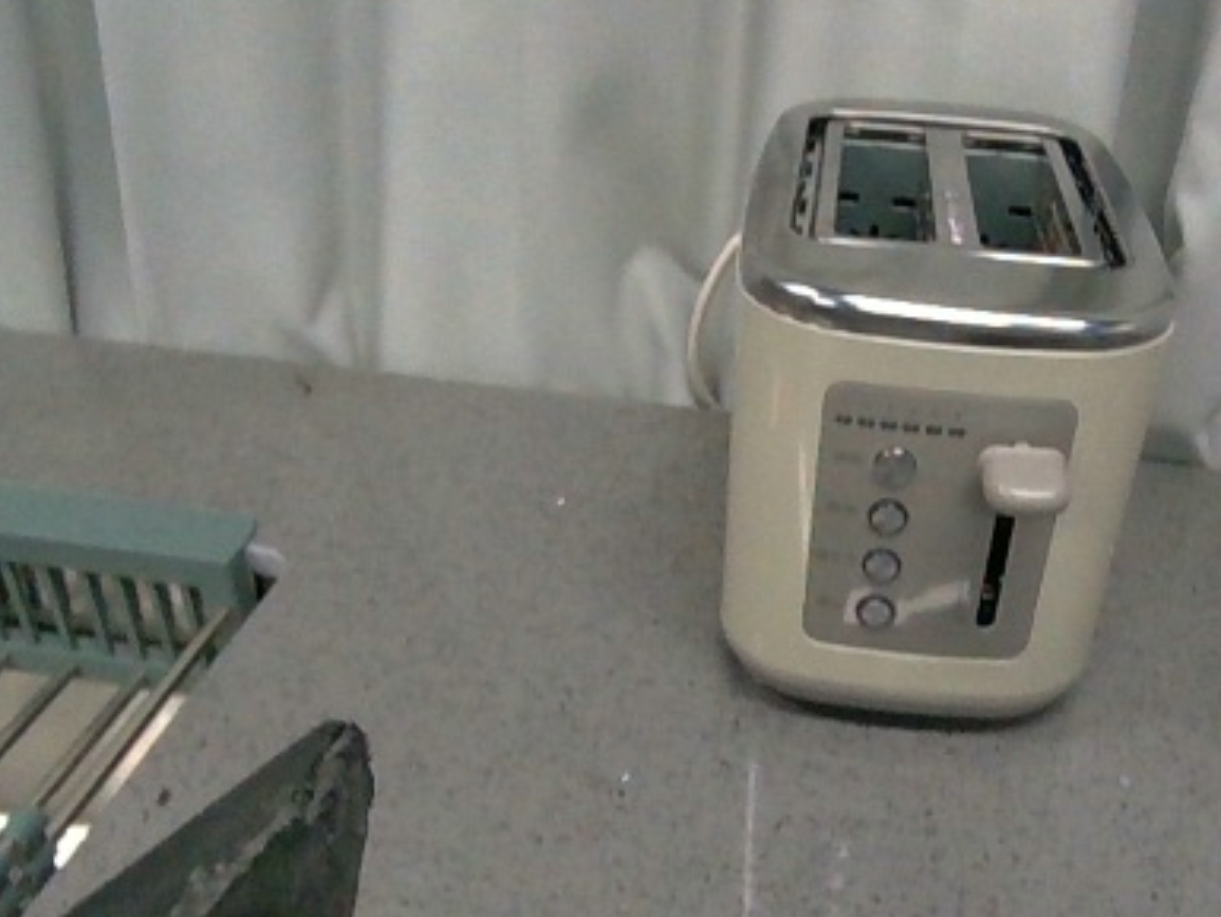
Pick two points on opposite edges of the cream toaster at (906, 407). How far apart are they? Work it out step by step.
Real size ≈ 14.3 cm
Opposite edges: (726, 389), (1143, 431)
Size in the image = √((1143 - 726)² + (431 - 389)²) = 419 px
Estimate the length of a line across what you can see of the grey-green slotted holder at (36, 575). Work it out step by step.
Real size ≈ 8.3 cm
Opposite edges: (34, 665), (57, 492)
Size in the image = √((57 - 34)² + (665 - 492)²) = 175 px
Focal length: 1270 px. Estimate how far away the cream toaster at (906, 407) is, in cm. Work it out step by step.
Distance = focal length · real size / size in the image = 1270 · 14.3 / 419 = 43.3 cm
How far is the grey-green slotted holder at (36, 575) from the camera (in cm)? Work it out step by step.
Distance = focal length · real size / size in the image = 1270 · 8.3 / 175 = 60.2 cm
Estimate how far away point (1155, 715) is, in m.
0.52
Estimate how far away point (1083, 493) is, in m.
0.43
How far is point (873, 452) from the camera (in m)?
0.42
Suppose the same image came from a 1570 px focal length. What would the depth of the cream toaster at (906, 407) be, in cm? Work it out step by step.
Distance = focal length · real size / size in the image = 1570 · 14.3 / 419 = 53.6 cm
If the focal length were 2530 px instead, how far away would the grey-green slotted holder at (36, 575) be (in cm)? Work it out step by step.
Distance = focal length · real size / size in the image = 2530 · 8.3 / 175 = 120.0 cm
